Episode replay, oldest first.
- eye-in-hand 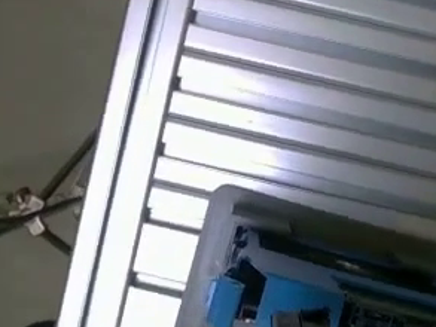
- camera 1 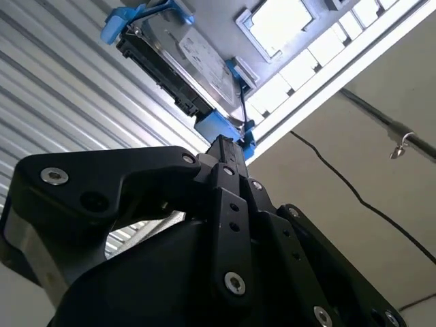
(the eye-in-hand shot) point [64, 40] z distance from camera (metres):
1.191
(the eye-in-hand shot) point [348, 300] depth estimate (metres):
0.193
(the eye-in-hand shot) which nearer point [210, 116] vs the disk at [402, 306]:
disk at [402, 306]
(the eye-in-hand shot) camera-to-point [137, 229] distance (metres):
0.353
